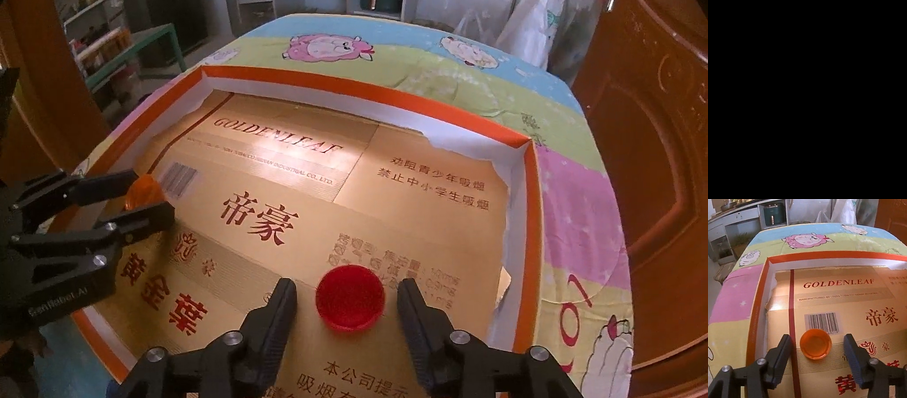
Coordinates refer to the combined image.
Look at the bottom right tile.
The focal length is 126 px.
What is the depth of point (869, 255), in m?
0.198
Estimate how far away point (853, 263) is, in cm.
20.9
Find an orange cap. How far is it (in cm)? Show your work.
Pixel: (815, 343)
Endpoints: (801, 336), (829, 351)
Size in pixels = sqrt((829 - 801)^2 + (351 - 336)^2) = 32 px
Actual size: about 3.0 cm
Depth = focal length * actual size / size in pixels = 126 * 3.0 / 32 = 11.8 cm
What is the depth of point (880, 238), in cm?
34.8
